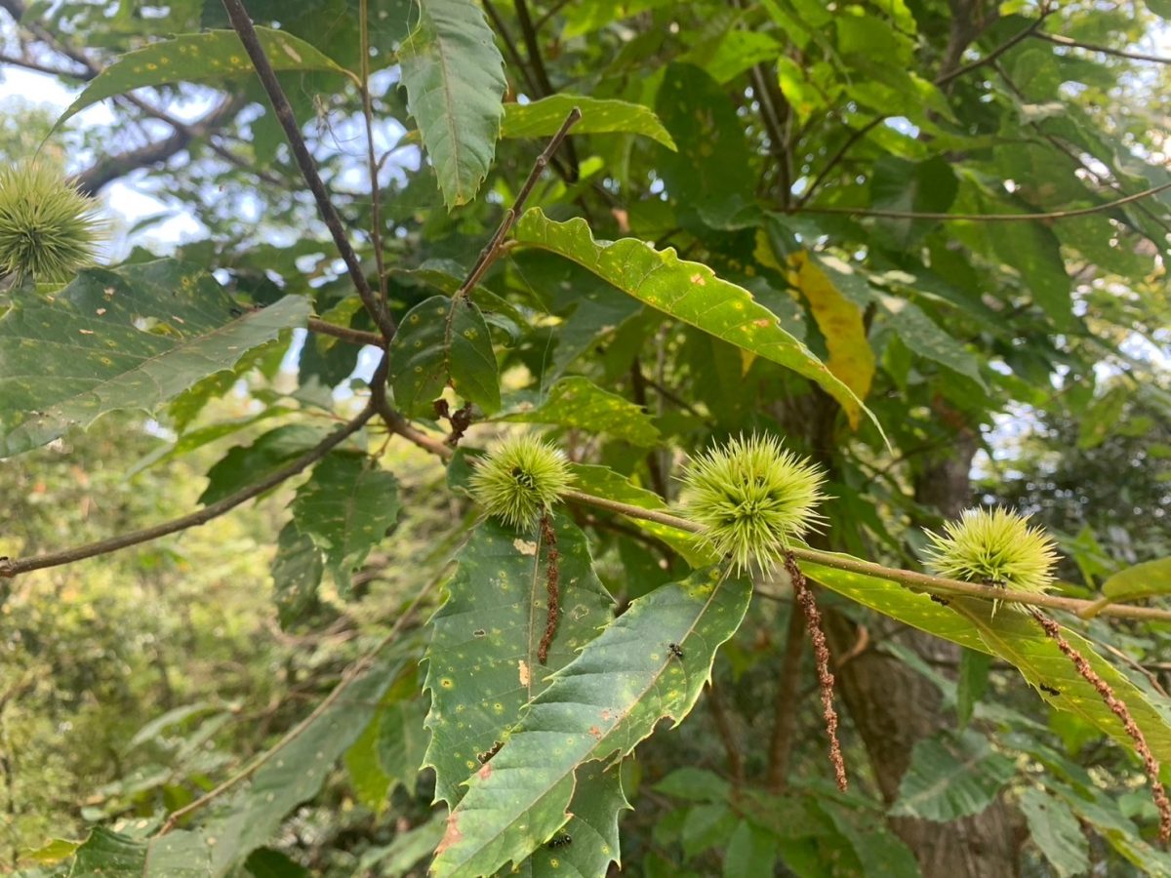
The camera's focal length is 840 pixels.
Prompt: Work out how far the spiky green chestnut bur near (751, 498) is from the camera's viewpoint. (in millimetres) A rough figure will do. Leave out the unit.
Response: 233

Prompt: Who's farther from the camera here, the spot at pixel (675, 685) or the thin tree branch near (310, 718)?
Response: thin tree branch near (310, 718)

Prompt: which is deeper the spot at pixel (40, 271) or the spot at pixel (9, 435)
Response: spot at pixel (40, 271)

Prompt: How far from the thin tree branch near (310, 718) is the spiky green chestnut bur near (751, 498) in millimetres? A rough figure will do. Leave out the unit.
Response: 277

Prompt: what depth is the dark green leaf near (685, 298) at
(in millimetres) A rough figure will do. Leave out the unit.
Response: 226

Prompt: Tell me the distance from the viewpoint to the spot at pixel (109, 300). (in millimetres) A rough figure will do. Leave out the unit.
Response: 231

